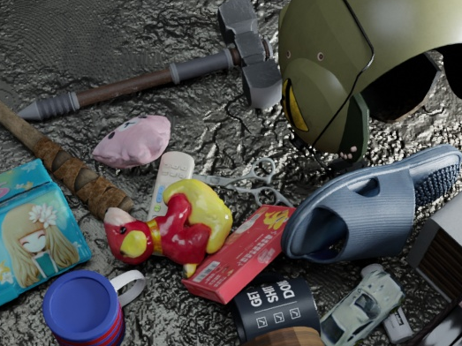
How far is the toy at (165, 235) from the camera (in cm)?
87.5
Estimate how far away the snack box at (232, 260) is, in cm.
87.1
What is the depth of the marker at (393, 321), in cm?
88.8
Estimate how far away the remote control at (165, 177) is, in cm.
91.9
